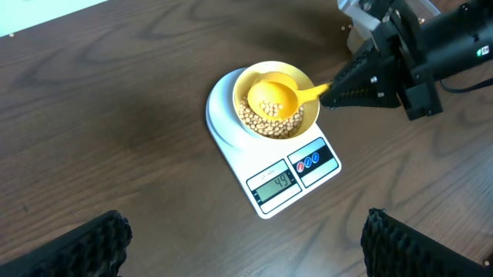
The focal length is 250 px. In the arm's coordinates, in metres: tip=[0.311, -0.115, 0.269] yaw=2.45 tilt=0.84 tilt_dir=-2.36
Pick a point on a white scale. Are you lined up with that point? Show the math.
White scale: at (273, 181)
Spot straight below the gripper: (225, 235)
Error right in the picture ≈ 0.067 m
Error up in the picture ≈ 0.074 m
Picture right, in the arm's axes = (cos(yaw), sin(yaw)) = (cos(2.45), sin(2.45)) = (-0.770, 0.638)
Picture up, in the arm's axes = (-sin(yaw), cos(yaw)) = (-0.638, -0.770)
Move = error right · picture right + error up · picture up = 0.067 · (-0.770, 0.638) + 0.074 · (-0.638, -0.770) = (-0.099, -0.014) m
New position = tip + move = (0.311, -0.115) + (-0.099, -0.014) = (0.212, -0.129) m
Distance to move = √((-0.099)² + (-0.014)²) = 0.100 m
Lined up (within 0.02 m)? 0.100 ≥ 0.02, so no
